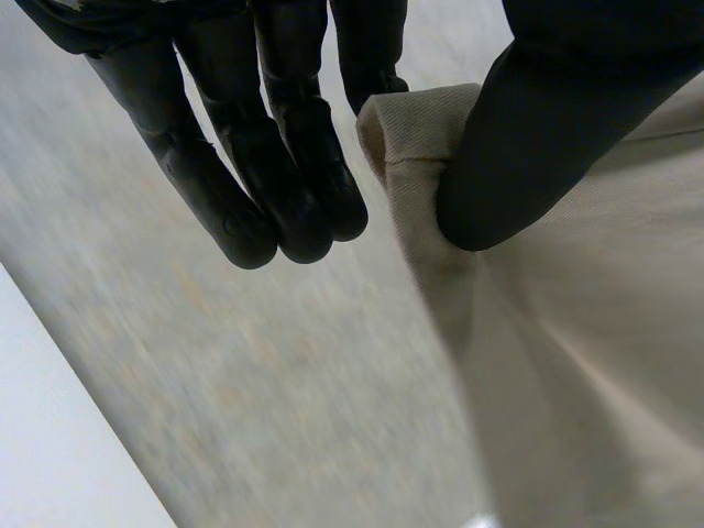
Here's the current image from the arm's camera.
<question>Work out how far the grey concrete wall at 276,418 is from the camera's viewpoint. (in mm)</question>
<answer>It's 711mm away.</answer>
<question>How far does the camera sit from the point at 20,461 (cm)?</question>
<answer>Looks like 52.4cm.</answer>
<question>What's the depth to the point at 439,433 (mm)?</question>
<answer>Roughly 740mm from the viewpoint.</answer>
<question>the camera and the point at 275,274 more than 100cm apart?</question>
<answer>No</answer>
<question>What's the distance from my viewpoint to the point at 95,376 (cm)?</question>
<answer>Estimated at 68.6cm.</answer>
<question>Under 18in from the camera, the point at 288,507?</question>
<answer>No</answer>
